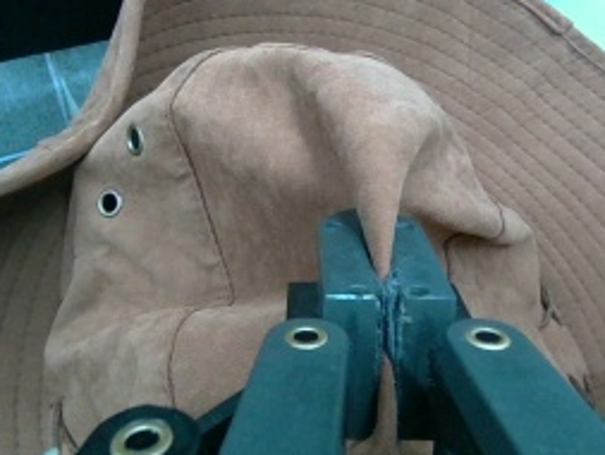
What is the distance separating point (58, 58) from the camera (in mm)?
1499

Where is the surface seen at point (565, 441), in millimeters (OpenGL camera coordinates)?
(28, -23, -54)

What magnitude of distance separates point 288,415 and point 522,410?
2.7 centimetres

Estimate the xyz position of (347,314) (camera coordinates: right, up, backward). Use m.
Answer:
(0.007, -0.014, -0.084)

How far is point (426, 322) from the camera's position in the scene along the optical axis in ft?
0.272

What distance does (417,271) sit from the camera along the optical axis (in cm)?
9.0

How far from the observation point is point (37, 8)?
1.207 metres

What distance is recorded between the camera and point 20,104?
4.591 feet

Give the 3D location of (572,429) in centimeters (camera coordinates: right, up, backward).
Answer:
(3.0, -2.2, -5.6)

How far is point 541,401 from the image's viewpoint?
6.1 centimetres

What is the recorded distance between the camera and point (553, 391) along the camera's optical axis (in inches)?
2.46

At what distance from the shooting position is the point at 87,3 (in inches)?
49.20

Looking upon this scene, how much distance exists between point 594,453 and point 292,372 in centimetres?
3.5

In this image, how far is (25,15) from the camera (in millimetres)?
1212
